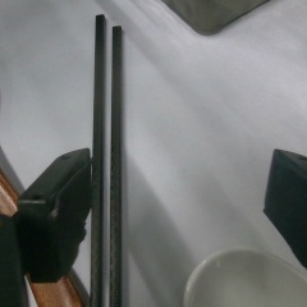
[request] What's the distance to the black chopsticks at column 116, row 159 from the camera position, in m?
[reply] 0.141 m
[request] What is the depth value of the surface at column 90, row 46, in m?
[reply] 0.180 m
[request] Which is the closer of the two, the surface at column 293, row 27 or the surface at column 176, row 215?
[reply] The surface at column 176, row 215
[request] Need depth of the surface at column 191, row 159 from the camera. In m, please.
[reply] 0.137 m
